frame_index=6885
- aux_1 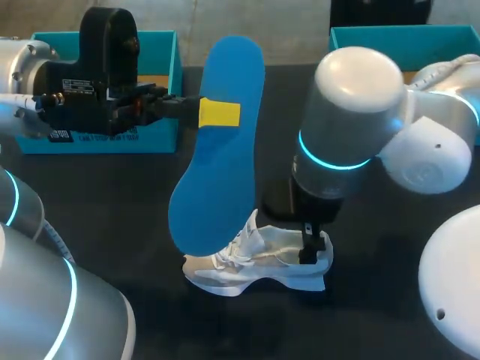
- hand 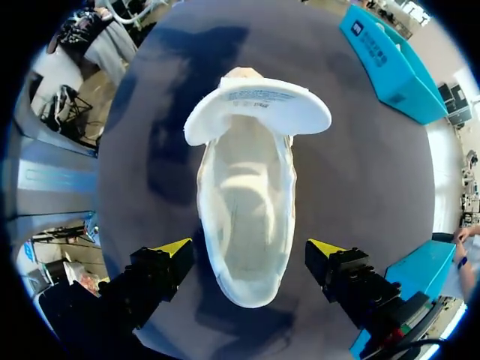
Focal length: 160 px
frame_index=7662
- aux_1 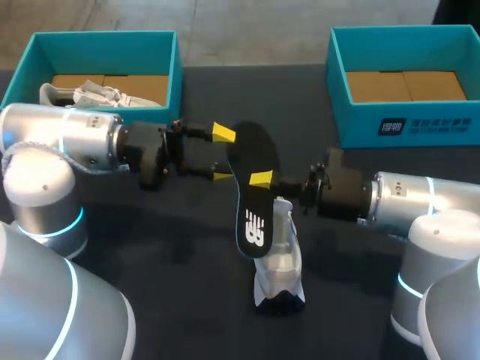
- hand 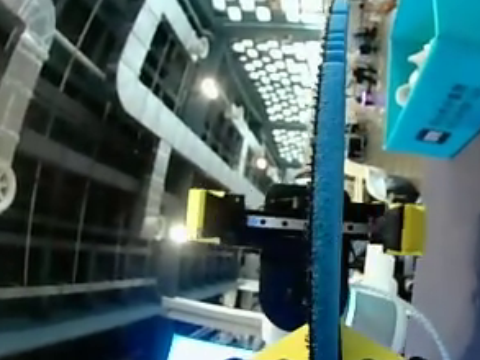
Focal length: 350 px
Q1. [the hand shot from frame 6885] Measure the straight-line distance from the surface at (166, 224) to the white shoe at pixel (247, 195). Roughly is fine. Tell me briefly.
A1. Estimated: 5 inches.

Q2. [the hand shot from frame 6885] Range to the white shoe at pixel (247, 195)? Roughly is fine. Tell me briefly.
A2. It's 9 inches away.

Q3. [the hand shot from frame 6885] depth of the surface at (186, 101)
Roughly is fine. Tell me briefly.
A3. Its depth is about 9 inches.

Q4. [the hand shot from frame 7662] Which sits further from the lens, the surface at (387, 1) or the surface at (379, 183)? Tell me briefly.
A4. Looks like the surface at (387, 1).

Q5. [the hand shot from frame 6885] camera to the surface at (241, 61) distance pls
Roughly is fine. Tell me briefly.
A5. It's 9 inches away.

